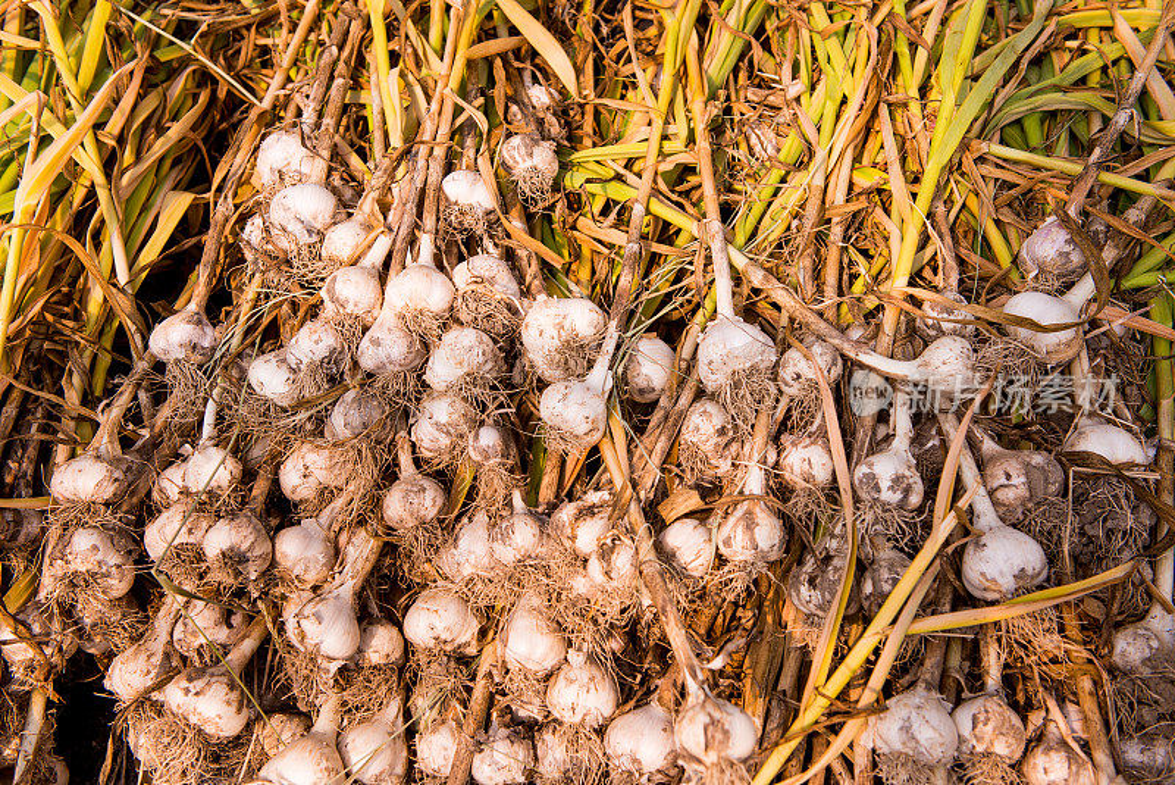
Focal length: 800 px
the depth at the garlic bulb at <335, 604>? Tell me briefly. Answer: The depth at the garlic bulb at <335, 604> is 0.547 m.
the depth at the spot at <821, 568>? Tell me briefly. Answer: The depth at the spot at <821, 568> is 0.510 m.
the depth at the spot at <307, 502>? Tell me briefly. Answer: The depth at the spot at <307, 502> is 0.595 m.
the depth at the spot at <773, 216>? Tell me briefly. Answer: The depth at the spot at <773, 216> is 0.601 m.
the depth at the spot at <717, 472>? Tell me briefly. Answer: The depth at the spot at <717, 472> is 0.536 m.
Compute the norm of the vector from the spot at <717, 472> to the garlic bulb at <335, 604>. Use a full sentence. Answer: distance from the spot at <717, 472> to the garlic bulb at <335, 604> is roughly 0.275 m
